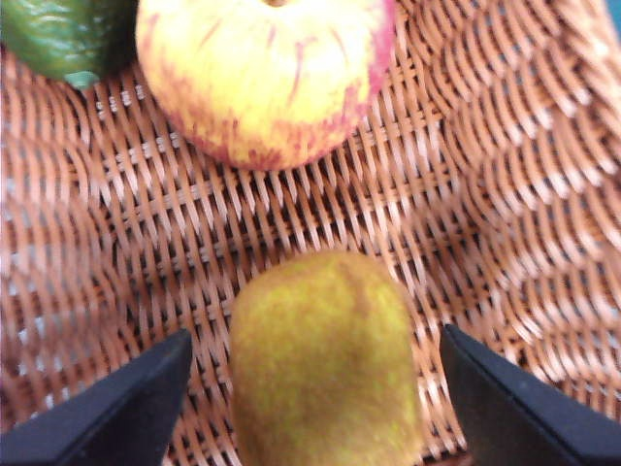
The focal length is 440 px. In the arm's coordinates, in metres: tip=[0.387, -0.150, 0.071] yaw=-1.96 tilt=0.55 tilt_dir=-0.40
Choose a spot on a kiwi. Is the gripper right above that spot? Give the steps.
Kiwi: at (326, 364)
Going straight down, the gripper lands at: (321, 339)
Offset right in the image: about 0.001 m
Offset up in the image: about -0.006 m
Image right, in the arm's axes = (cos(yaw), sin(yaw)) = (cos(-1.96), sin(-1.96)) = (-0.379, -0.925)
Image up, in the arm's axes = (-sin(yaw), cos(yaw)) = (0.925, -0.379)
Move = offset right * image right + offset up * image up = 0.001 * (-0.379, -0.925) + (-0.006) * (0.925, -0.379) = (-0.006, 0.001) m
Goal = tip + move = (0.387, -0.150) + (-0.006, 0.001) = (0.381, -0.149) m
Length of the move = sqrt((-0.006)^2 + 0.001^2) = 0.006 m
Lined up (within 0.02 m)? 0.006 < 0.02, so yes
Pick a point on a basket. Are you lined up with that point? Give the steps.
Basket: at (485, 193)
Going straight down, the gripper lands at: (321, 339)
Offset right in the image: about 0.060 m
Offset up in the image: about 0.049 m
Image right, in the arm's axes = (cos(yaw), sin(yaw)) = (cos(-1.96), sin(-1.96)) = (-0.379, -0.925)
Image up, in the arm's axes = (-sin(yaw), cos(yaw)) = (0.925, -0.379)
Move = offset right * image right + offset up * image up = 0.060 * (-0.379, -0.925) + 0.049 * (0.925, -0.379) = (0.023, -0.074) m
Goal = tip + move = (0.387, -0.150) + (0.023, -0.074) = (0.410, -0.224) m
Length of the move = sqrt(0.023^2 + (-0.074)^2) = 0.077 m
Lined up (within 0.02 m)? 0.077 >= 0.02, so no
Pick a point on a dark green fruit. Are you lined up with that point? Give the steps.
Dark green fruit: at (62, 40)
Going straight down, the gripper lands at: (321, 339)
Offset right in the image: about -0.075 m
Offset up in the image: about 0.087 m
Image right, in the arm's axes = (cos(yaw), sin(yaw)) = (cos(-1.96), sin(-1.96)) = (-0.379, -0.925)
Image up, in the arm's axes = (-sin(yaw), cos(yaw)) = (0.925, -0.379)
Move = offset right * image right + offset up * image up = -0.075 * (-0.379, -0.925) + 0.087 * (0.925, -0.379) = (0.109, 0.036) m
Goal = tip + move = (0.387, -0.150) + (0.109, 0.036) = (0.496, -0.114) m
Length of the move = sqrt(0.109^2 + 0.036^2) = 0.115 m
Lined up (within 0.02 m)? 0.115 >= 0.02, so no
